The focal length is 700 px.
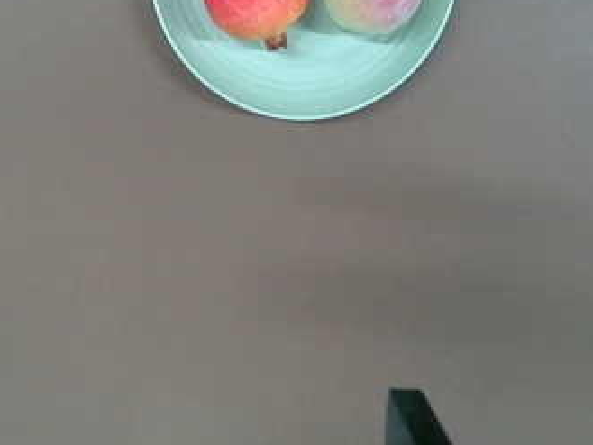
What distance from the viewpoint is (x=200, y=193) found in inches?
22.09

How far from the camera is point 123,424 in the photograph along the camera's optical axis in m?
0.620

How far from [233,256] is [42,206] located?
0.161 metres

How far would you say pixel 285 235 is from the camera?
57.9cm

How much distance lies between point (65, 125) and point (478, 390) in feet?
1.371

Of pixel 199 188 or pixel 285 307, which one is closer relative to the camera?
pixel 199 188

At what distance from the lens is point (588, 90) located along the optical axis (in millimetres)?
566

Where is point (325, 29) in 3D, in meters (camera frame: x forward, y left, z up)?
(0.525, -0.022, 0.148)

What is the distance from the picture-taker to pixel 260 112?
1.727 feet

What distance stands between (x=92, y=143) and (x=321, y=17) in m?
0.204

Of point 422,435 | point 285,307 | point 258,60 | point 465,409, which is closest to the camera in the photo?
point 422,435

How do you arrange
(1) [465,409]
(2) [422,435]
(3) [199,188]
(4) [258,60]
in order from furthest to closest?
(1) [465,409]
(3) [199,188]
(4) [258,60]
(2) [422,435]

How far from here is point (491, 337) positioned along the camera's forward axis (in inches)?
24.58

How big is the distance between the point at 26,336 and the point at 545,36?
0.488 m

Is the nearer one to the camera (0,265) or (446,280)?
(0,265)

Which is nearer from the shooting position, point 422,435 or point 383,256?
point 422,435

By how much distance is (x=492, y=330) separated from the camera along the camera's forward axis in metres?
0.623

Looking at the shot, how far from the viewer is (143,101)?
533 millimetres

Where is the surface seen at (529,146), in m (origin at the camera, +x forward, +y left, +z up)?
(0.575, -0.186, 0.062)

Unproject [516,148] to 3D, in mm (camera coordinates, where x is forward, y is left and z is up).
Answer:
(575, -176, 61)

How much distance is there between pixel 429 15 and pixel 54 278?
1.200 ft

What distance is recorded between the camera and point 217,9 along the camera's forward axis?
0.458 m

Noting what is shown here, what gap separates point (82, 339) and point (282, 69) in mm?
283
